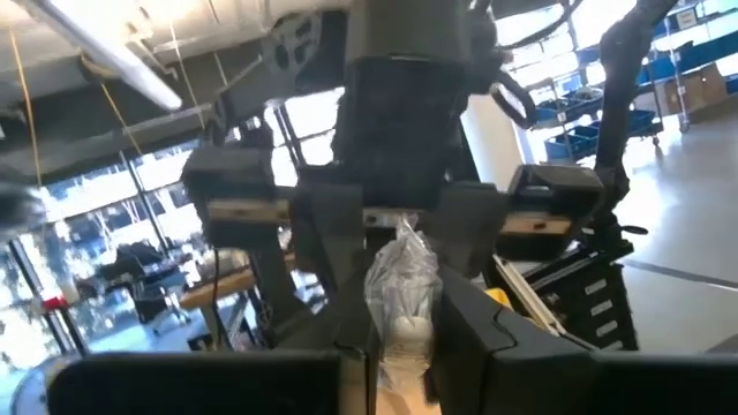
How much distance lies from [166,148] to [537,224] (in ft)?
14.805

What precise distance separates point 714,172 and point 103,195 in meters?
5.932

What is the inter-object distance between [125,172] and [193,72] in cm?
130.8

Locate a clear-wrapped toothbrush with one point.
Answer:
(401, 293)

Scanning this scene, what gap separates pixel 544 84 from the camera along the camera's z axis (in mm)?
4091

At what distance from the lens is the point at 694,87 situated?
4463 millimetres

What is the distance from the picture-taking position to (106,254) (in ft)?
12.520

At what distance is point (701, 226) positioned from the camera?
8.146 ft

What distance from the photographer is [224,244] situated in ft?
0.593

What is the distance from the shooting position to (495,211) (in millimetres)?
163

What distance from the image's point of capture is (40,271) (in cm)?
367.6

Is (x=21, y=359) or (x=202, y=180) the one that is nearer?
(x=202, y=180)

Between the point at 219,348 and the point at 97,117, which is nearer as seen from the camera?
the point at 219,348

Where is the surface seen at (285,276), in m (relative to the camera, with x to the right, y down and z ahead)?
(-0.124, 0.094, 0.540)

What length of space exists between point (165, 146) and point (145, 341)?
204.7cm

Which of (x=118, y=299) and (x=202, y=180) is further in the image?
(x=118, y=299)

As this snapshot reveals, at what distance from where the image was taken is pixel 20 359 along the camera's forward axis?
3456 mm

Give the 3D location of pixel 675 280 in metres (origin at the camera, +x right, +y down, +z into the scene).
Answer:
(1.663, 0.382, 2.021)
